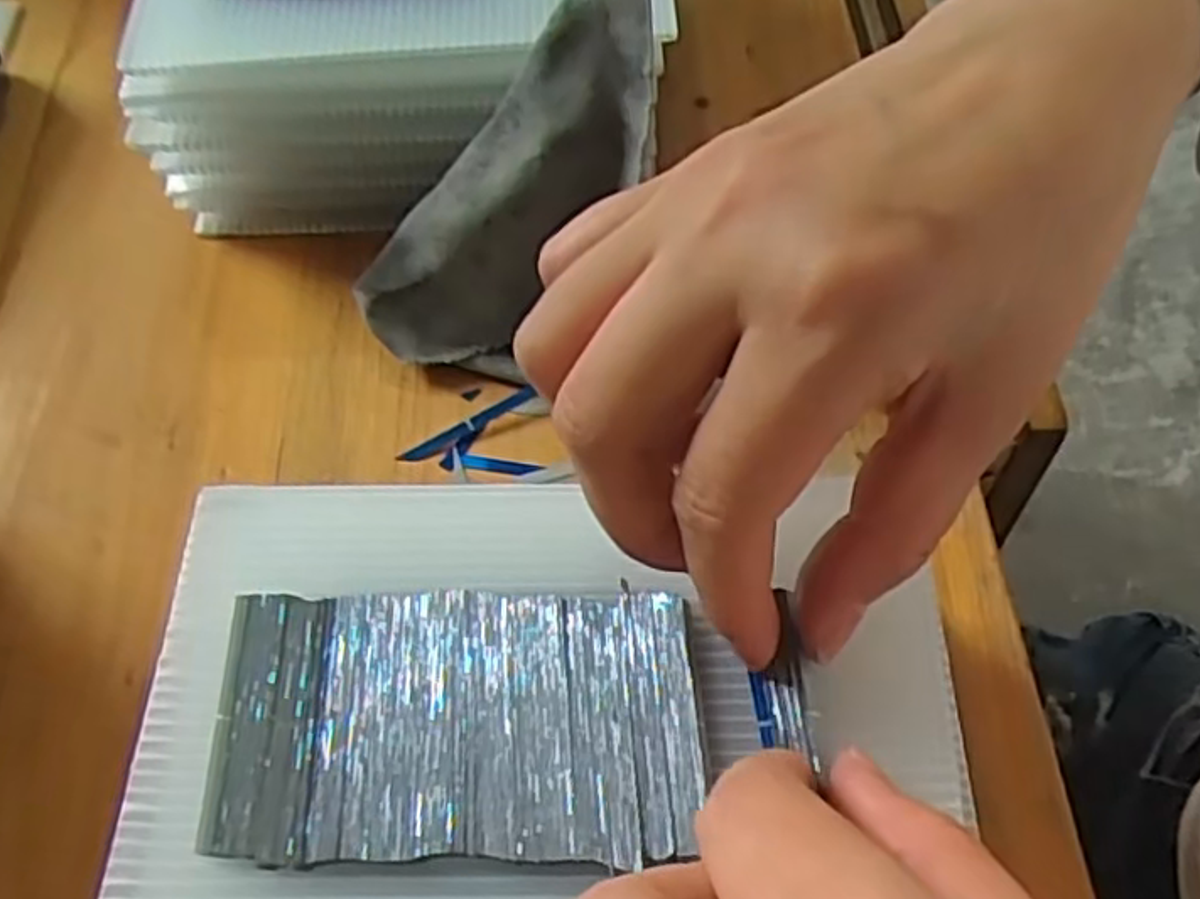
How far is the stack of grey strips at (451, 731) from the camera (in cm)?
20.4
